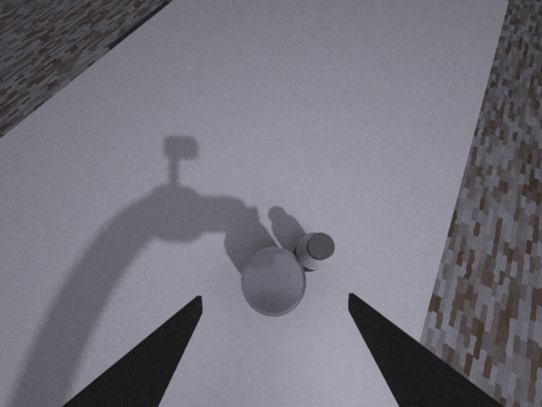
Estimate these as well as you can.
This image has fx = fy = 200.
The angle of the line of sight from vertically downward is 21 degrees.
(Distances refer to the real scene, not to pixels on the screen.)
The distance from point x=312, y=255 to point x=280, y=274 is 41 millimeters.
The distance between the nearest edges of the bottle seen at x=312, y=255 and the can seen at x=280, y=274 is 4 millimeters.
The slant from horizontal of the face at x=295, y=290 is 0 degrees.
